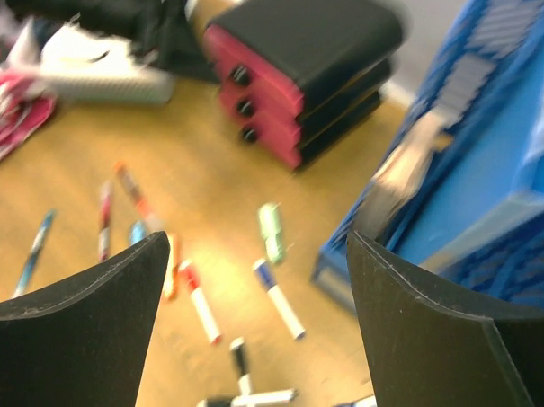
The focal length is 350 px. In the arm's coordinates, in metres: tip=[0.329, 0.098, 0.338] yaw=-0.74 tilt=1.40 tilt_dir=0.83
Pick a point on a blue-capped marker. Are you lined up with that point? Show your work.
Blue-capped marker: at (261, 267)
Where the gripper would land, going straight down: (269, 343)
Offset right in the picture ≈ -0.010 m
Offset up in the picture ≈ 0.095 m
Picture right, in the arm's axes = (cos(yaw), sin(yaw)) = (cos(-0.74), sin(-0.74)) = (0.738, -0.674)
Picture up, in the arm's axes = (-sin(yaw), cos(yaw)) = (0.674, 0.738)
Move = offset right × picture right + offset up × picture up = -0.010 × (0.738, -0.674) + 0.095 × (0.674, 0.738) = (0.057, 0.077) m
Target = tip + move = (0.329, 0.098) + (0.057, 0.077) = (0.386, 0.175) m
Length of the move = √(0.057² + 0.077²) = 0.096 m
Lined up (within 0.02 m)? 0.096 ≥ 0.02, so no
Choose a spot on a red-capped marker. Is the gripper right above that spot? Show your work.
Red-capped marker: at (187, 268)
Where the gripper would land, going straight down: (269, 343)
Offset right in the picture ≈ -0.110 m
Offset up in the picture ≈ 0.095 m
Picture right, in the arm's axes = (cos(yaw), sin(yaw)) = (cos(-0.74), sin(-0.74)) = (0.738, -0.674)
Picture up, in the arm's axes = (-sin(yaw), cos(yaw)) = (0.674, 0.738)
Move = offset right × picture right + offset up × picture up = -0.110 × (0.738, -0.674) + 0.095 × (0.674, 0.738) = (-0.017, 0.144) m
Target = tip + move = (0.329, 0.098) + (-0.017, 0.144) = (0.312, 0.242) m
Length of the move = √((-0.017)² + 0.144²) = 0.145 m
Lined up (within 0.02 m)? 0.145 ≥ 0.02, so no
